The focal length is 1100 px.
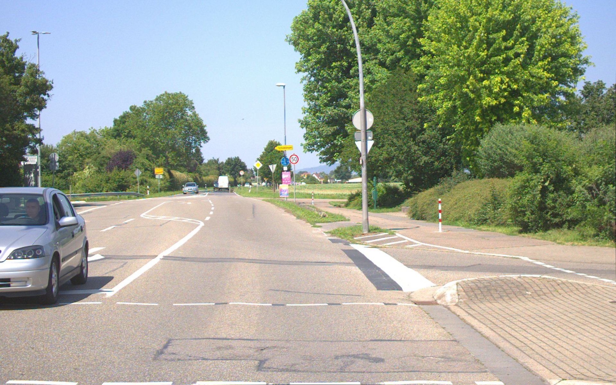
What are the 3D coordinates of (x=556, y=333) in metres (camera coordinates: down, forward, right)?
(1.41, 10.77, 2.45)

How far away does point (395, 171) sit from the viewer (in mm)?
58584

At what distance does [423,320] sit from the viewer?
464 inches

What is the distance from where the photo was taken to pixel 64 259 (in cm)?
1329

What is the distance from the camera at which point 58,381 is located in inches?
321

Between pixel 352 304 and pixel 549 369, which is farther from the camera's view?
pixel 352 304

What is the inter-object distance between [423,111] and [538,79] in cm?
650

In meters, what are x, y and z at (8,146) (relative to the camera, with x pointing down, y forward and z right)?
(-2.29, 60.41, -16.35)

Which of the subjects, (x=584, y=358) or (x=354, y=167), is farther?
(x=354, y=167)

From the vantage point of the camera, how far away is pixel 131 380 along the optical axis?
8197 mm

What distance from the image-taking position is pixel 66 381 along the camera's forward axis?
8182 mm

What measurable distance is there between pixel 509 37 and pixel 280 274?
37070mm

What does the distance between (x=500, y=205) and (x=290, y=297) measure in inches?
806

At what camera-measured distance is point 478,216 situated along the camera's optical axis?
3500 cm

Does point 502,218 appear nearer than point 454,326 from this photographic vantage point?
No

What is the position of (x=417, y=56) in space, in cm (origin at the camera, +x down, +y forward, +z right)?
(-724, 6090, 617)

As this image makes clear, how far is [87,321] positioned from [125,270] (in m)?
6.39

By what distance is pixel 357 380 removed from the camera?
27.4 ft

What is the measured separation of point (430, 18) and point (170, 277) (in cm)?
4644

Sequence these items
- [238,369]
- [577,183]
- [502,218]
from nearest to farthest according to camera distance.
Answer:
1. [238,369]
2. [577,183]
3. [502,218]

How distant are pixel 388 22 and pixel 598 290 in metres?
51.1

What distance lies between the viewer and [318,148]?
230 ft

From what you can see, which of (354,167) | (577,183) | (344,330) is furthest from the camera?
(354,167)
